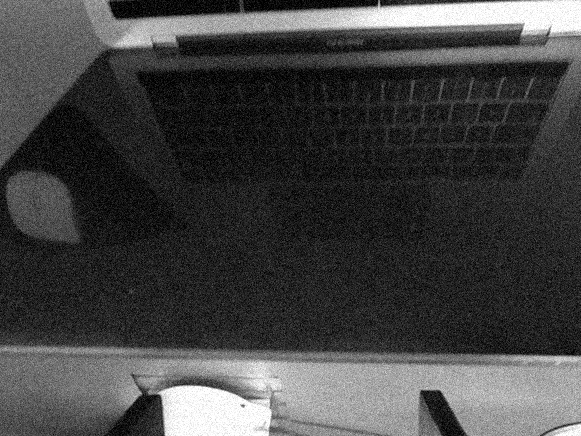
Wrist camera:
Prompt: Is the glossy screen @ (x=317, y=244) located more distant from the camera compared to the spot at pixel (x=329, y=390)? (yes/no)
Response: No

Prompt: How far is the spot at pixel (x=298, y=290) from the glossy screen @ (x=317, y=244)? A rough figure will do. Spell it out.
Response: Two centimetres

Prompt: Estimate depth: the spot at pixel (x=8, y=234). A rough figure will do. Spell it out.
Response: Seventeen centimetres

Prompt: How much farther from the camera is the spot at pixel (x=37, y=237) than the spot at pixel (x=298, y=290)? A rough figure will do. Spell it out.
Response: Three centimetres

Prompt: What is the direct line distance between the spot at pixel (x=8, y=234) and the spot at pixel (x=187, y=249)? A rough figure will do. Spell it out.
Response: Seven centimetres

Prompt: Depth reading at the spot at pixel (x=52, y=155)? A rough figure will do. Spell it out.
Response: Twenty-one centimetres

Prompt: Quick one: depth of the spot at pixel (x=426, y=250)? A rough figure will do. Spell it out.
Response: Fourteen centimetres

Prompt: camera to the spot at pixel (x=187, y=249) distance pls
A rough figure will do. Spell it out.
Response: Fifteen centimetres

